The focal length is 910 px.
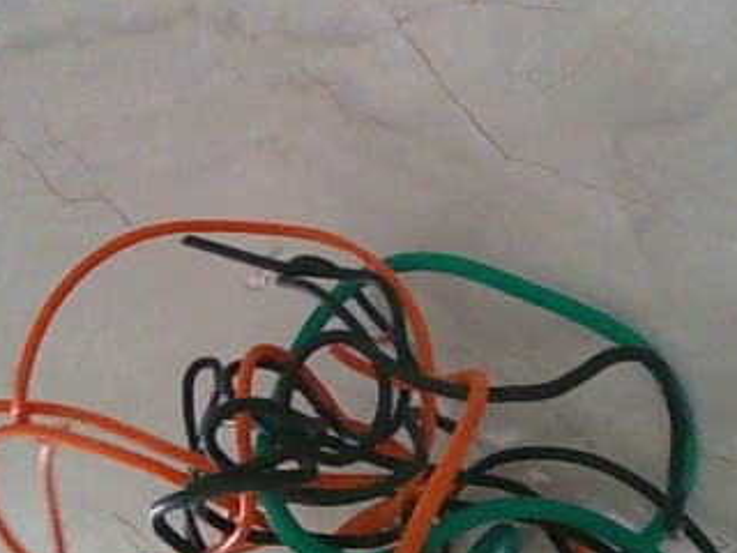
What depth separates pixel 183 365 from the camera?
0.608 ft

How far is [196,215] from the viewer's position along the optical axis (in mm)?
180

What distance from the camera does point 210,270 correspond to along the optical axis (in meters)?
0.179

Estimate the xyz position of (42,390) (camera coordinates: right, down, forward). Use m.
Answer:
(-0.077, 0.027, 0.212)

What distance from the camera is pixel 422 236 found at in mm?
152

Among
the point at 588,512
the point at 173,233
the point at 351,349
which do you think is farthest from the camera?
the point at 173,233

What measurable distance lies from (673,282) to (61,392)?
141 millimetres

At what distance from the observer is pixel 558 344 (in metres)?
0.140

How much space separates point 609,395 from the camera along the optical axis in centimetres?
13.7

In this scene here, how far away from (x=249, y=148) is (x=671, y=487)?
0.095 meters

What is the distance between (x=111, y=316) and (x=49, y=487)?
4.8 centimetres

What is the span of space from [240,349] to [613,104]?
0.085 meters

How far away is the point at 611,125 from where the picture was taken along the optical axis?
133 millimetres

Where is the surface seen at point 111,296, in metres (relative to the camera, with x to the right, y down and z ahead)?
(-0.056, 0.004, 0.196)

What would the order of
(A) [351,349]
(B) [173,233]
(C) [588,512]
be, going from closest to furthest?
(C) [588,512] → (A) [351,349] → (B) [173,233]

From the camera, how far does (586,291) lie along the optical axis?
0.450 ft

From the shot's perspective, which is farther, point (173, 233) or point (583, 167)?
point (173, 233)

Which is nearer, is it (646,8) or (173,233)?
(646,8)

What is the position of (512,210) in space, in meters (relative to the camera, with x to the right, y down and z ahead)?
(0.023, -0.010, 0.143)

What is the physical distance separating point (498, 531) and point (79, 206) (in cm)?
11.7

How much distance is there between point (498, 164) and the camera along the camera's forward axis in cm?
14.3

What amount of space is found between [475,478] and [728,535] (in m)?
0.037

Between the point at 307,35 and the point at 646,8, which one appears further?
the point at 307,35
